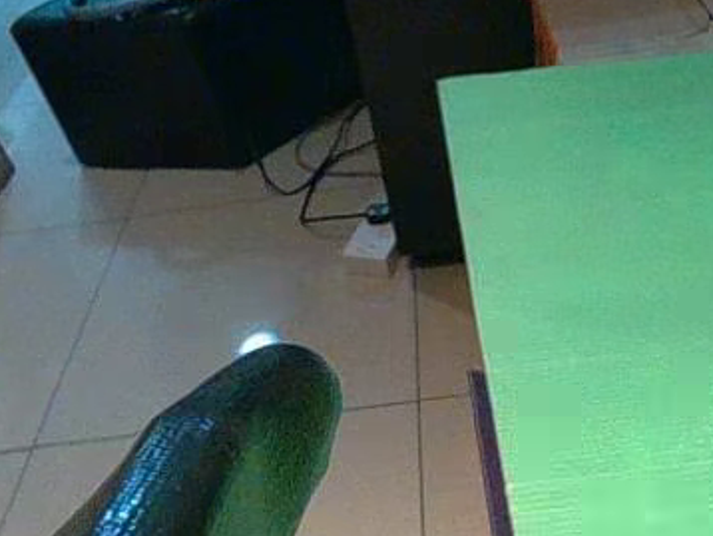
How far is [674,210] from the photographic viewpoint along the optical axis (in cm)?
38.8

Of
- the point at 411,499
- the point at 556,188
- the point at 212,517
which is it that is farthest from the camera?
the point at 411,499

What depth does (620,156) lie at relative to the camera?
16.94 inches

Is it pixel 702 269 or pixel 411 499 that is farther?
pixel 411 499

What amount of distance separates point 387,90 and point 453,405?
1.273 feet

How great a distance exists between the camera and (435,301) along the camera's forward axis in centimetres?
111.6

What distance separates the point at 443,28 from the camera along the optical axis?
3.029ft

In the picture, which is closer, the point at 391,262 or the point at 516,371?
the point at 516,371

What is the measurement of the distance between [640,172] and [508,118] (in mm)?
91

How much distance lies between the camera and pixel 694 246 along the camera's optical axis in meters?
0.366

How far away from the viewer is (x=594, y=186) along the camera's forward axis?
0.413 metres

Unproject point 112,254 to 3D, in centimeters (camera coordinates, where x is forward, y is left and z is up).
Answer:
(132.7, 38.0, 1.9)

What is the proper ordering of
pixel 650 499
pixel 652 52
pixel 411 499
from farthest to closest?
pixel 411 499
pixel 652 52
pixel 650 499

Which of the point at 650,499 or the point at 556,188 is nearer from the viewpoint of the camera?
the point at 650,499

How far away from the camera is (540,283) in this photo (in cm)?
36.3

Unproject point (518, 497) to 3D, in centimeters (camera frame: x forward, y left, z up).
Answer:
(27.9, -5.8, -8.2)

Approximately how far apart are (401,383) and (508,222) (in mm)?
648

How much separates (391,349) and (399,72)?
1.159 feet

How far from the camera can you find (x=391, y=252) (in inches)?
46.15

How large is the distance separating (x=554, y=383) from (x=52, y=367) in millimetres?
983

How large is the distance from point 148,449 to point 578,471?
9.31 inches

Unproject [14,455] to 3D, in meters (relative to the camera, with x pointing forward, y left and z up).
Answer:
(1.054, 0.425, -0.237)

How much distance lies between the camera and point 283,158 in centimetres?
144.2
